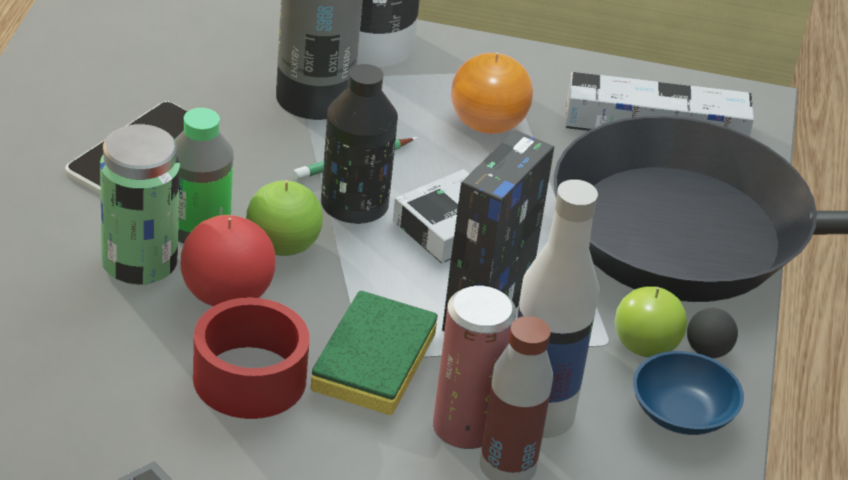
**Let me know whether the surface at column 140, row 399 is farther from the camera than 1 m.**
yes

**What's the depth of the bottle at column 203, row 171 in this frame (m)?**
1.77 m

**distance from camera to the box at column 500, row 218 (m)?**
1.67 m

